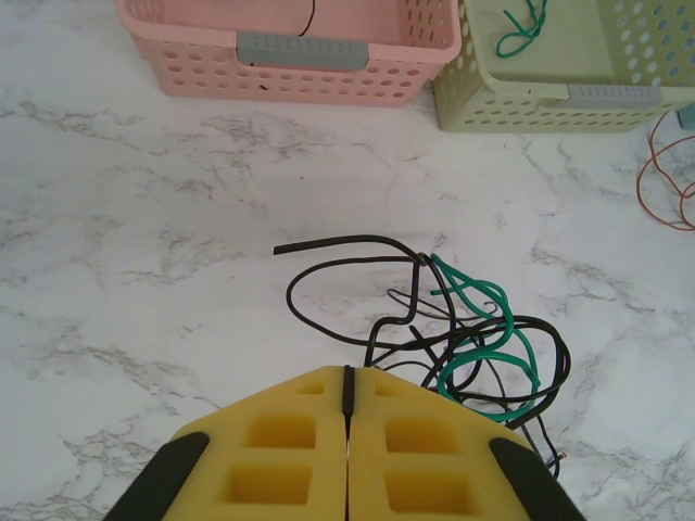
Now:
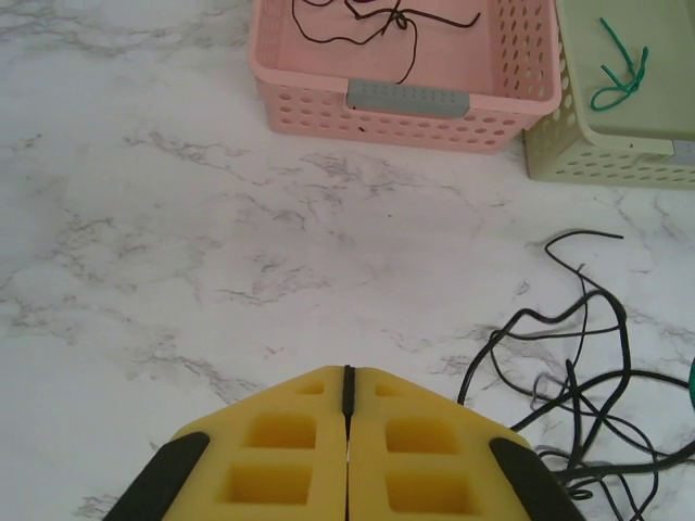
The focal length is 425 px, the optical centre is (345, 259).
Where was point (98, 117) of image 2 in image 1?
out of view
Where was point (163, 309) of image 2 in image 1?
[62, 299]
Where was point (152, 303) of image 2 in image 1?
[48, 294]
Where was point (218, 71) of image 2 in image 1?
[96, 27]
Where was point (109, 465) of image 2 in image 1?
[17, 472]
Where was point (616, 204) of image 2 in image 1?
[524, 151]
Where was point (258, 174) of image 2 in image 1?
[155, 142]
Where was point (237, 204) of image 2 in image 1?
[134, 178]
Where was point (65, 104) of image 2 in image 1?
out of view
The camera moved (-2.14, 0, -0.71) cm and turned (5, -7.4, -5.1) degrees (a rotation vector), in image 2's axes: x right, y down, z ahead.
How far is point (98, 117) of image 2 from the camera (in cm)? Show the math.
Same point in image 1: out of view, so can't triangulate
Depth by eye ≈ 33.6 cm
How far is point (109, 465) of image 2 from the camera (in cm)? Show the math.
Same point in image 1: (17, 472)
Lens distortion: small
With the camera's turn undone = (17, 472) rotated by (-5, 7.4, 5.1) degrees = (68, 472)
Parallax in x = 68 - 109 = -41 px
Pixels from centre = 68 - 345 = -277 px
Depth = (focal length × move right - pixels from centre × move ahead) / parallax = (425 × (-2.14) - (-277) × (-0.71)) / (-41) = (-909.5 - 196.67) / (-41) = -1106.17 / (-41) = 27.0 cm
